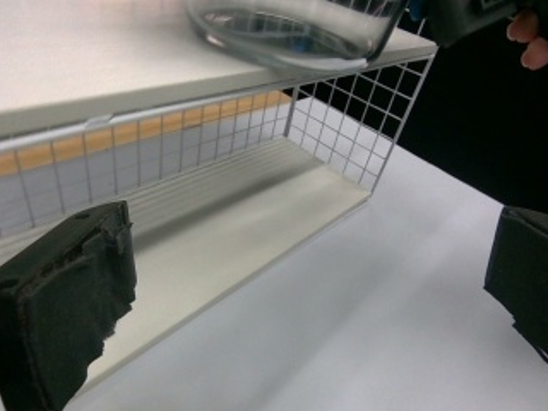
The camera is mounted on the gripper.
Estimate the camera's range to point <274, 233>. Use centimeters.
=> That's 37.3 cm.
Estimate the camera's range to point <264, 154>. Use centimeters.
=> That's 48.4 cm.
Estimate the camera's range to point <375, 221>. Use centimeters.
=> That's 44.9 cm.
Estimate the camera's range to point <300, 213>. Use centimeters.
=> That's 40.7 cm.
